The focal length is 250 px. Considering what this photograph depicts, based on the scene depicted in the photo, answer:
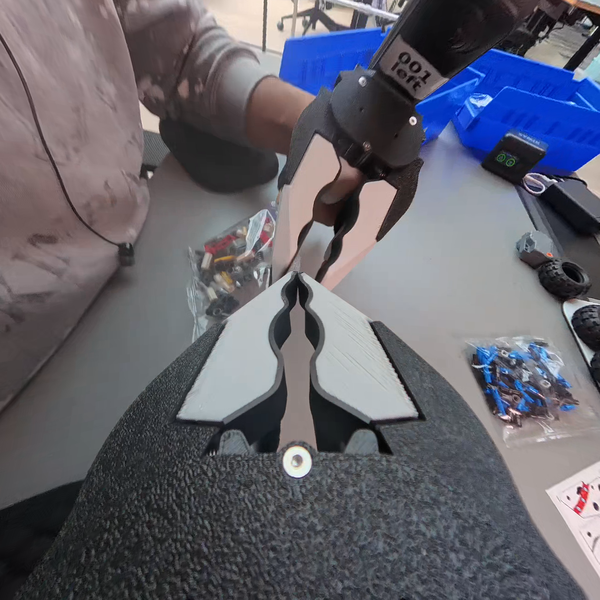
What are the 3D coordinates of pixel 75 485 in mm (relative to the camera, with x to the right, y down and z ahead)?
(-143, 119, 161)

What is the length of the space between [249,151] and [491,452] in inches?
15.84

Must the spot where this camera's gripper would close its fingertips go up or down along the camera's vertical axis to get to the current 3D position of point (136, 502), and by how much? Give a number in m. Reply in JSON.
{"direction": "down", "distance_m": 0.051}

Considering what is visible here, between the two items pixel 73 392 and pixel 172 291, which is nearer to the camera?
pixel 73 392

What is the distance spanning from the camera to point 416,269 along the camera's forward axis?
0.32 meters

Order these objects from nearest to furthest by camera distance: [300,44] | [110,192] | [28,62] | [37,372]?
[28,62], [37,372], [110,192], [300,44]

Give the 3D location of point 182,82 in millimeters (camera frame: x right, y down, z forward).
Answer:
(-140, -260, 301)

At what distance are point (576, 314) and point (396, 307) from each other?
0.23 metres

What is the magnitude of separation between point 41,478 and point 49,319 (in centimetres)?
11.0

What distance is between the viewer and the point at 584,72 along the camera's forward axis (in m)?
4.00

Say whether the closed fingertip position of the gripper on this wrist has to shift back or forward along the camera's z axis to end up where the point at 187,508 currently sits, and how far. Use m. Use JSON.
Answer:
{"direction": "back", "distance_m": 0.108}

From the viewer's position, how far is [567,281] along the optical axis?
319mm

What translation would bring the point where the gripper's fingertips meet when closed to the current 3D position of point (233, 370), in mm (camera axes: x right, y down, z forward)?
(-20, 36, -76)

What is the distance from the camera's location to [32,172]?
0.17 meters

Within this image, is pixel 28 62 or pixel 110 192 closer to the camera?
pixel 28 62

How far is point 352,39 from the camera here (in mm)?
436

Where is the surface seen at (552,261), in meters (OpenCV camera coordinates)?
(0.341, -0.052, 0.340)

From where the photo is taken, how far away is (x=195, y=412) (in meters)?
0.07

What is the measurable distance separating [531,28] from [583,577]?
14.122 feet

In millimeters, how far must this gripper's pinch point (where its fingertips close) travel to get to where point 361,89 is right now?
133

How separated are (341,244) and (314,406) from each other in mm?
115

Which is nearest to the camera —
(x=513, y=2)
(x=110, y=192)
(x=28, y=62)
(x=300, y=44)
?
(x=513, y=2)

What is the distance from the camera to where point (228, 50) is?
28.5cm

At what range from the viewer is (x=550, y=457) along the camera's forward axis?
22.8 cm

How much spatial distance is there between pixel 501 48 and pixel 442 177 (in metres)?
3.36

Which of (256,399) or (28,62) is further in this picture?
(28,62)

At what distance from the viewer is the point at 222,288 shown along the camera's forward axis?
218mm
